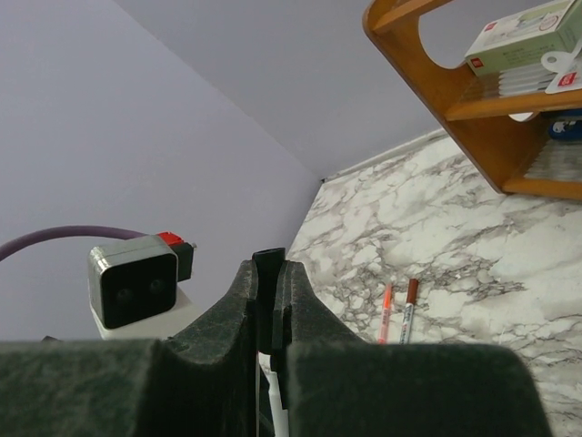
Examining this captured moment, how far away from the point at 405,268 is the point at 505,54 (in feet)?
1.02

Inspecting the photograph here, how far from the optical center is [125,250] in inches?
8.26

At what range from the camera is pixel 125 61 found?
830 mm

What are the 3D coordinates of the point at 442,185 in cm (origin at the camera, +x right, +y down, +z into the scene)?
(25.0, -5.5, 65.0)

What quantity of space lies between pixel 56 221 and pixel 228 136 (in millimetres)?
413

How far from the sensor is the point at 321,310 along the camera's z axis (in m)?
0.10

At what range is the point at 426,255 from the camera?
57.6 cm

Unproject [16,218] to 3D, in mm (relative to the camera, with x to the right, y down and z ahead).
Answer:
(-467, 1, 668)

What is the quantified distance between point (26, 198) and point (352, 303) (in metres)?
0.59

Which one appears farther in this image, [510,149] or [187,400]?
[510,149]

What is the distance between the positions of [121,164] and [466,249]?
0.65 metres

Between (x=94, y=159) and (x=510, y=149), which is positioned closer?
(x=510, y=149)

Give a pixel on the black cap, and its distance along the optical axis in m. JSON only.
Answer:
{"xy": [269, 257], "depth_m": 0.139}

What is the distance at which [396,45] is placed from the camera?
427 millimetres

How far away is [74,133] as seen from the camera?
745 millimetres

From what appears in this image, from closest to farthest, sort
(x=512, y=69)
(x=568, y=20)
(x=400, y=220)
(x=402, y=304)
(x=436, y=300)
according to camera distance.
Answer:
(x=568, y=20) < (x=512, y=69) < (x=436, y=300) < (x=402, y=304) < (x=400, y=220)

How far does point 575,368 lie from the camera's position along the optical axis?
34.8 cm

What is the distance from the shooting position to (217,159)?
91.1 centimetres
